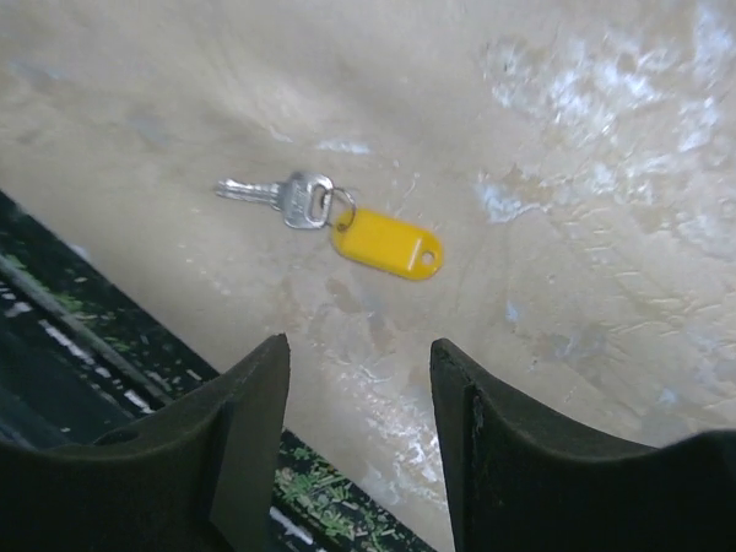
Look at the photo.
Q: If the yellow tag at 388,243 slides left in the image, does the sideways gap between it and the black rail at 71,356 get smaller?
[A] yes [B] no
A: A
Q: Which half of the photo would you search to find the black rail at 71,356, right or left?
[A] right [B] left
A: B
